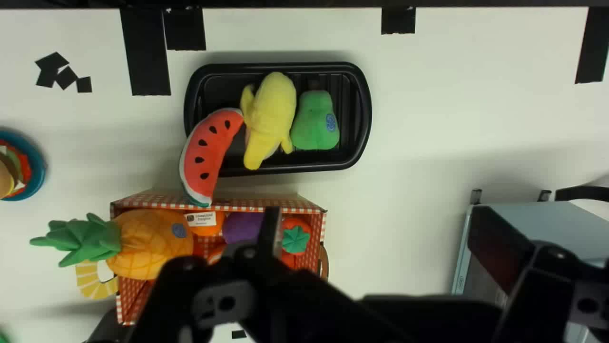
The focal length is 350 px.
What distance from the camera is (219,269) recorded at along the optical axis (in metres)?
0.114

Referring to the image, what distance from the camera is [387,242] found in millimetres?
602

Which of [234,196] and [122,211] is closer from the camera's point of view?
[122,211]

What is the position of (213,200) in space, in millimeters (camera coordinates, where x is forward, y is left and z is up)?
(449, 118, -37)

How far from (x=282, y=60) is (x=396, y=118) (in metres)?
0.188

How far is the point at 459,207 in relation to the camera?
0.598m

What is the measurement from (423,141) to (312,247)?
23.7 cm

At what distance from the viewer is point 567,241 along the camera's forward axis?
0.465 metres

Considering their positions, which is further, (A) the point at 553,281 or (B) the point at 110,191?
(B) the point at 110,191

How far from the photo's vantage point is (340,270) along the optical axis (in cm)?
60.9

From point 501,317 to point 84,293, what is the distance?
0.493 m

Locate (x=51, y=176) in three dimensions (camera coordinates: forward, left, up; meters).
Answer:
(0.483, 0.351, -0.006)

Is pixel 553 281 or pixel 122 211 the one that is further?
pixel 122 211

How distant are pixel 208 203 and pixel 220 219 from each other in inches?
3.34

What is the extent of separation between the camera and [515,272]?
0.125 metres

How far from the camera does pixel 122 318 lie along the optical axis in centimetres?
47.3

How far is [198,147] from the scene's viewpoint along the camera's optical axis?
0.416m

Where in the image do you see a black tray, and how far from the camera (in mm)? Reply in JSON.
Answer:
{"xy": [359, 119], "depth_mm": 498}
